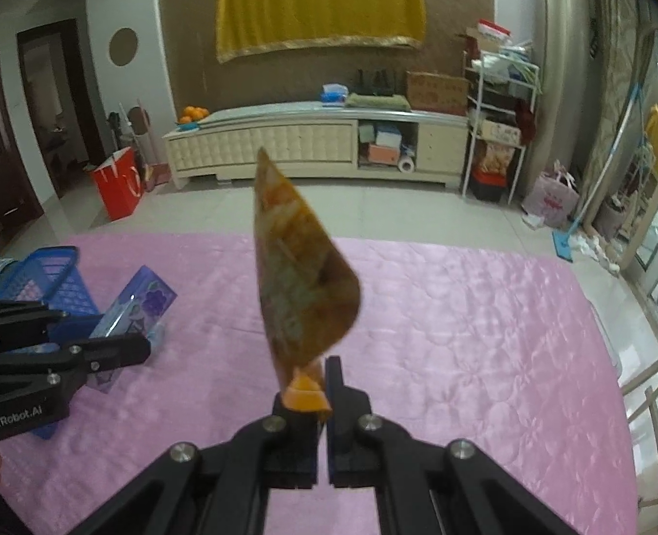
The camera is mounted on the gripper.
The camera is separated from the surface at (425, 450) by 0.07m.
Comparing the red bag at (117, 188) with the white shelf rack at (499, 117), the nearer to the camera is the white shelf rack.
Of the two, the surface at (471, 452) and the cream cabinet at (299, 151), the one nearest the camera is the surface at (471, 452).
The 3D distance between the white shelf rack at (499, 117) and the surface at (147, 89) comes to 2.19m.
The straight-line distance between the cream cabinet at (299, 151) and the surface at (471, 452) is 1.61m.
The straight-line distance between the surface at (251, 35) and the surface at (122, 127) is 1.15m.
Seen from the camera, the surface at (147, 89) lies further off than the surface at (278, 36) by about 0.24m.
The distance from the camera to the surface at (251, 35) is 1.29m.
